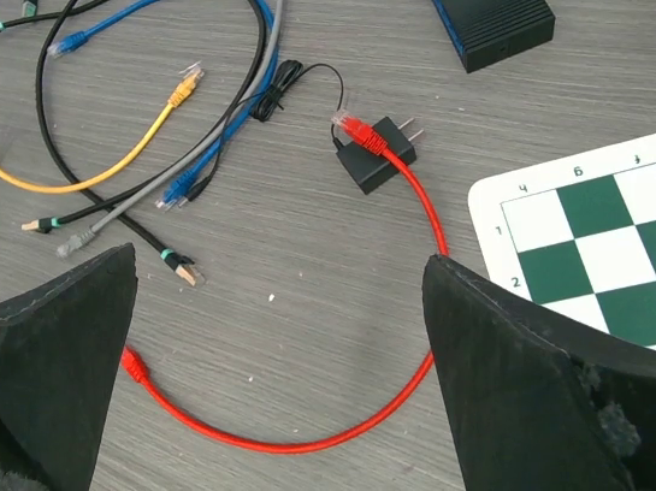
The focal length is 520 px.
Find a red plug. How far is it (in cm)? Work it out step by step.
Location: (356, 129)
Opposite edges: (333, 115), (386, 149)
Size in the image = √((386 − 333)² + (149 − 115)²) = 63 px
Actual size ≈ 4.5 cm
Distance = focal length × actual size ÷ size in the image = 520 × 4.5 ÷ 63 = 37.1 cm
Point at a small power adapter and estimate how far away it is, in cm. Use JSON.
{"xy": [371, 171], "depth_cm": 38.4}
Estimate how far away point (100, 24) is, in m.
0.557
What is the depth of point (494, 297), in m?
0.105
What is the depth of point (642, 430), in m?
0.058
